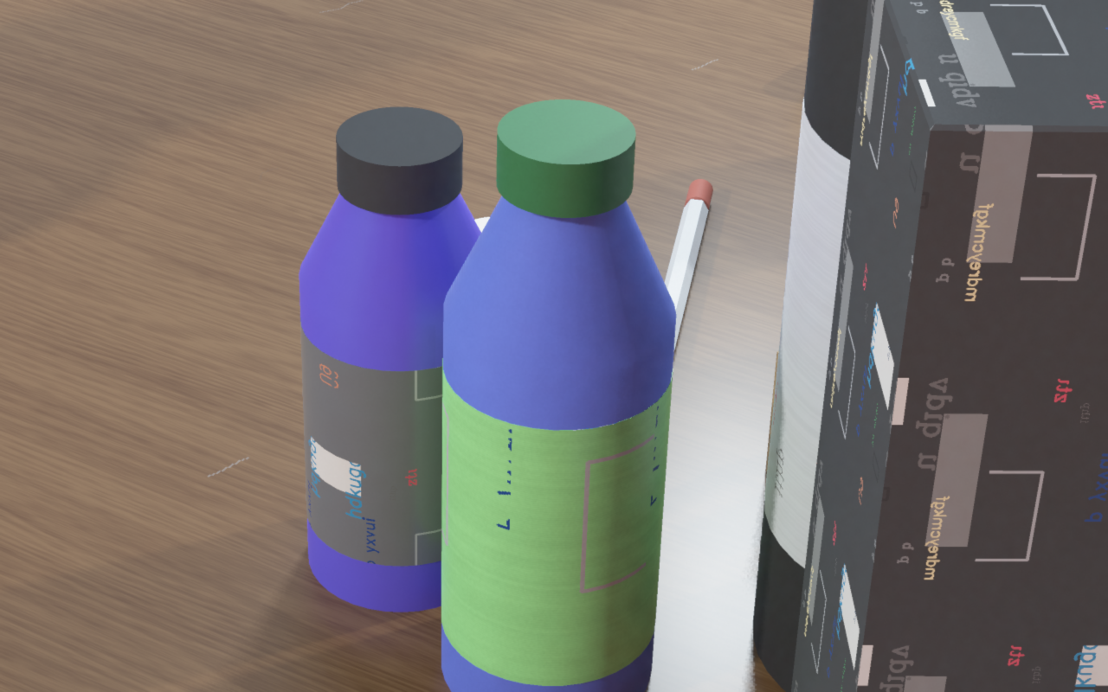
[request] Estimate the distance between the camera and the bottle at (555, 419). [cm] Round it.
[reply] 52 cm
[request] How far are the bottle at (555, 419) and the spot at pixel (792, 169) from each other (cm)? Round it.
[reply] 31 cm
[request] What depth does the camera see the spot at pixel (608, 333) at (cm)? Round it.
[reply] 52 cm
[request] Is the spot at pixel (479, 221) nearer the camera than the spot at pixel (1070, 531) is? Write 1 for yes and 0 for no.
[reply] 0
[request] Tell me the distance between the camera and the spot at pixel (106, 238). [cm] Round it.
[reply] 76 cm
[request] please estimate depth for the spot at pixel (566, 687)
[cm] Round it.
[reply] 56 cm
